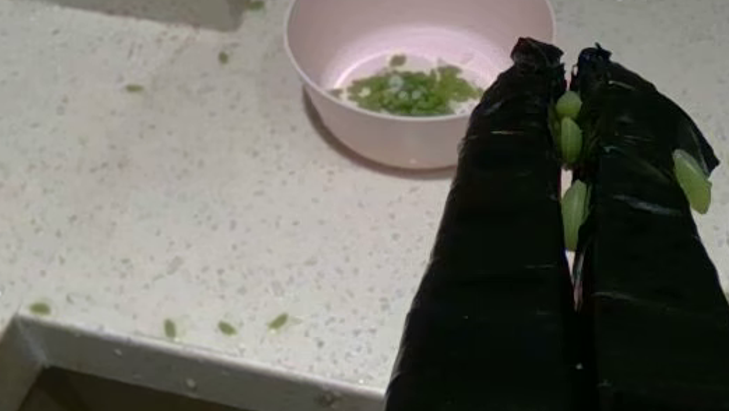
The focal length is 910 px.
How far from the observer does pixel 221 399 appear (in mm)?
375

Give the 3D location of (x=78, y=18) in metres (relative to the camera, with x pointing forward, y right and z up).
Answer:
(0.470, -0.141, 0.094)

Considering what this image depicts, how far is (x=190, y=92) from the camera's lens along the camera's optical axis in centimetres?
43.4

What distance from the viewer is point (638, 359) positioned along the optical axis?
82 millimetres

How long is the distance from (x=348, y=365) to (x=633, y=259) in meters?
0.257

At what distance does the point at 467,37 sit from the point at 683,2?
0.408 ft

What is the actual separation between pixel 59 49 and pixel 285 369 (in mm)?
214

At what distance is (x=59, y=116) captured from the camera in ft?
1.410

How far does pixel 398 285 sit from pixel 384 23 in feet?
0.468

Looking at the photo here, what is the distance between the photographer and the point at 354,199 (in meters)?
0.391

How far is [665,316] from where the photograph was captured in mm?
87

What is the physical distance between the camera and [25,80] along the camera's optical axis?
1.460 ft

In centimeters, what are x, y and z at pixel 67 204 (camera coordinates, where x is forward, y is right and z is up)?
(39.8, -12.3, 0.1)

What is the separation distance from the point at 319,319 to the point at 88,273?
0.095 meters

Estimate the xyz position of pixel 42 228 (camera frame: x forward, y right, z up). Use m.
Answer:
(0.391, -0.130, -0.009)

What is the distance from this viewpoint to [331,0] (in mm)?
421

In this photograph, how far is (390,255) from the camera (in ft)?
1.221
